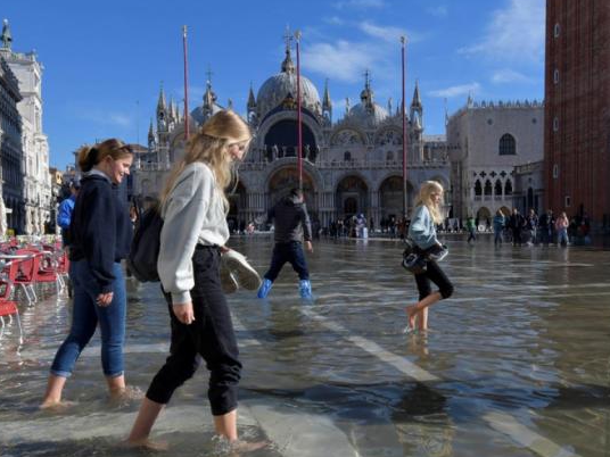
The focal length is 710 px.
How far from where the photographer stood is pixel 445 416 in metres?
4.01

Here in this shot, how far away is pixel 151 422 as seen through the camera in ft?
11.5

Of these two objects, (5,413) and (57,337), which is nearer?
(5,413)

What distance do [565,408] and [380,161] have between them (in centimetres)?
7020

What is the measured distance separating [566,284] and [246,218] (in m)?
63.4

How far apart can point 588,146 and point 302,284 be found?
113 ft

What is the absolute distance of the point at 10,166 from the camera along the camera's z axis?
53.5 m

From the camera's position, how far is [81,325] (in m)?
4.40

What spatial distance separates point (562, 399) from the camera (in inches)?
171

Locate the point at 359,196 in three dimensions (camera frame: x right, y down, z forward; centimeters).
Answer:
(568, -341, 7519)

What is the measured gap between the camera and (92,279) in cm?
413

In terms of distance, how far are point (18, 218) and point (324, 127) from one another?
34390 mm

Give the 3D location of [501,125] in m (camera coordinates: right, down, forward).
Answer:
(20.22, -10.61, 73.98)

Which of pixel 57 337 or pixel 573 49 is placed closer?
pixel 57 337

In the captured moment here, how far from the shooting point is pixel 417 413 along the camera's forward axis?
4081mm

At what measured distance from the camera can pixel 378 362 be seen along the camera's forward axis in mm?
5502

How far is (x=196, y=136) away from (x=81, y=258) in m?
1.31

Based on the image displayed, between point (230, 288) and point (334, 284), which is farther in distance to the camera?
point (334, 284)

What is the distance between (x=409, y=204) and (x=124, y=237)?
6997cm

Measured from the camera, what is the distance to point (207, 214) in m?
3.41

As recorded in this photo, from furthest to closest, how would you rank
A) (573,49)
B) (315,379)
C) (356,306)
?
(573,49) > (356,306) > (315,379)

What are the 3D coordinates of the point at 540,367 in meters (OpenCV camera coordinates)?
(1.72, 1.02, 5.25)

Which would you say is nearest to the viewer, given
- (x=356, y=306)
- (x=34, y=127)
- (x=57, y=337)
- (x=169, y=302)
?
(x=169, y=302)
